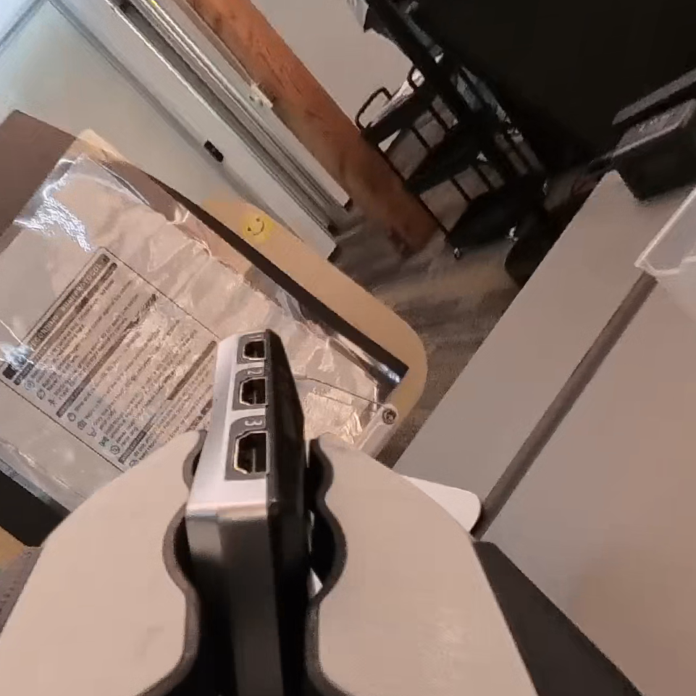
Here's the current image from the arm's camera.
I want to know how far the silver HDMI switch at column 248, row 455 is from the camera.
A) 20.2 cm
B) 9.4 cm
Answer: B
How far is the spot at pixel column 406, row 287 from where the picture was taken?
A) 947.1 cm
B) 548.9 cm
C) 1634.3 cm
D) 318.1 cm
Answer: D
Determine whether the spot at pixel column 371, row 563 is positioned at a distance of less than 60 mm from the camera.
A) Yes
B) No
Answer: B
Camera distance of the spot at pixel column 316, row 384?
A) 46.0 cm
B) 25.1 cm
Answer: A
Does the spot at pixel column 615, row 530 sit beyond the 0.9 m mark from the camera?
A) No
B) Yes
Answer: A
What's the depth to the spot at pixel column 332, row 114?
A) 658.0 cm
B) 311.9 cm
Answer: B
